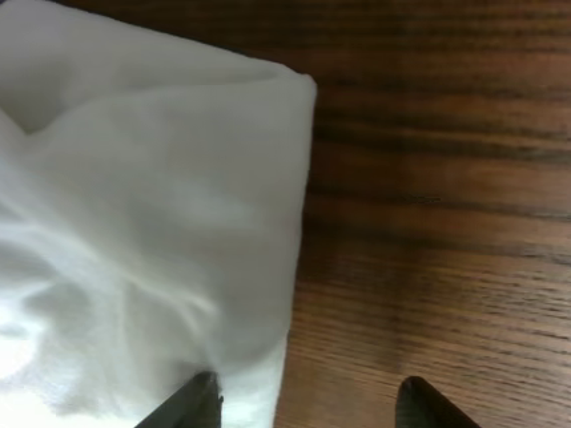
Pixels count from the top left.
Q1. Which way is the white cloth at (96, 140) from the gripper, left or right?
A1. left

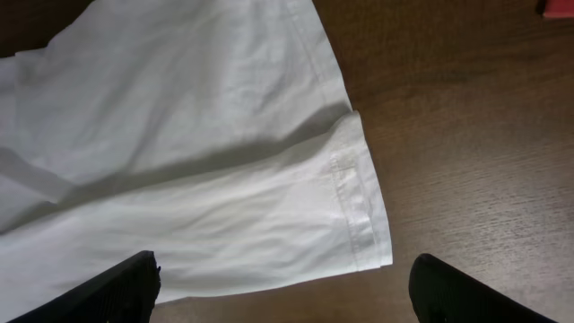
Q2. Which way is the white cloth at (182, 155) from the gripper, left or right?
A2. left

